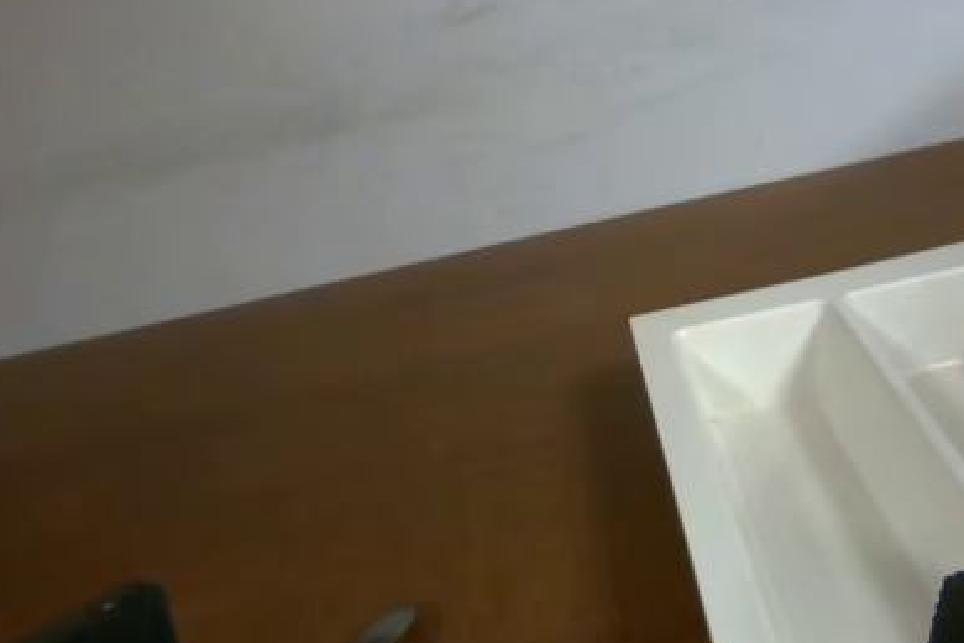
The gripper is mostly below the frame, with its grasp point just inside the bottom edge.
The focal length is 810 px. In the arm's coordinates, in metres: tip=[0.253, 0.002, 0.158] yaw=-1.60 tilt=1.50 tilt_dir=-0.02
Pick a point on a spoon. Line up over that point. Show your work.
Spoon: pixel (384, 631)
Spot straight below the gripper: below the image
Error right in the image ≈ -0.107 m
Error up in the image ≈ 0.151 m
Image right, in the arm's axes = (cos(yaw), sin(yaw)) = (cos(-1.60), sin(-1.60)) = (-0.029, -1.000)
Image up, in the arm's axes = (-sin(yaw), cos(yaw)) = (1.000, -0.029)
Move = error right * image right + error up * image up = -0.107 * (-0.029, -1.000) + 0.151 * (1.000, -0.029) = (0.154, 0.103) m
Target = tip + move = (0.253, 0.002) + (0.154, 0.103) = (0.407, 0.105) m
Distance to move = sqrt(0.154^2 + 0.103^2) = 0.185 m
Lined up to begin with (within 0.02 m)? 0.185 >= 0.02, so no
